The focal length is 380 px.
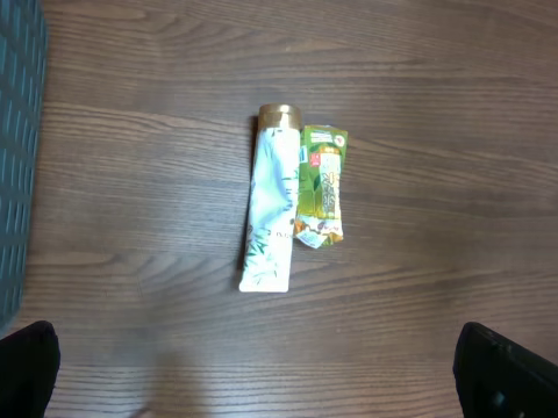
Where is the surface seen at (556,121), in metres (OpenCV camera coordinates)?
(0.414, -0.132, 0.594)

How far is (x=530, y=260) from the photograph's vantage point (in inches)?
22.08

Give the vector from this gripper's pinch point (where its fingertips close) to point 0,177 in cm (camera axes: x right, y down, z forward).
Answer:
(-19.6, -5.8, 16.6)

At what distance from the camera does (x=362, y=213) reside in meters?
0.492

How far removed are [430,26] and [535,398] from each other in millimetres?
582

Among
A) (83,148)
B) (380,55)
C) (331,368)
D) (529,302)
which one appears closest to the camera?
(83,148)

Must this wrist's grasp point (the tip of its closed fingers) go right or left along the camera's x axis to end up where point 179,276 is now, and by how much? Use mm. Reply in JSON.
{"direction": "left", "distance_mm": 105}

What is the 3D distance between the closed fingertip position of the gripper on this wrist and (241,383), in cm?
37.9

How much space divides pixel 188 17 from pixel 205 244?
27.2cm

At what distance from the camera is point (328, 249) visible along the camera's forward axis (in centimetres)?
47.5

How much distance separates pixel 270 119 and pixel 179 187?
0.424ft

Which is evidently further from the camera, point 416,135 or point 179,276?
point 416,135

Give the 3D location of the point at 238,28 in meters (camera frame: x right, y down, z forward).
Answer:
(-0.050, -0.223, 0.463)

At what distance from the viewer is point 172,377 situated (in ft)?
1.350

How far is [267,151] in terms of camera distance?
0.424 metres

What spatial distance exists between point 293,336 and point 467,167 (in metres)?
0.334

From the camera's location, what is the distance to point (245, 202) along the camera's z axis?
0.450m

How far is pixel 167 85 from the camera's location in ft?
1.420

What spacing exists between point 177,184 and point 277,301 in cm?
18.2

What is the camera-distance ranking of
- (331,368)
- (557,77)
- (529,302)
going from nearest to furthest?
(331,368), (529,302), (557,77)

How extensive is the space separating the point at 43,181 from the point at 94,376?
218mm

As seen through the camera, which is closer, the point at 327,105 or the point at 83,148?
the point at 83,148

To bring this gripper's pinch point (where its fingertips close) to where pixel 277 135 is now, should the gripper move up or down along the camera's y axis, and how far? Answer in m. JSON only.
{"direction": "up", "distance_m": 0.116}

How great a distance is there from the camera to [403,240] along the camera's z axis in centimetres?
50.6

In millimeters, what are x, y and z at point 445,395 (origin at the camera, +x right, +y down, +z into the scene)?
(218, 245, 508)

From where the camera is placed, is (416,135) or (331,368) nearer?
(331,368)

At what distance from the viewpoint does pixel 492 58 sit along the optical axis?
57.0 cm
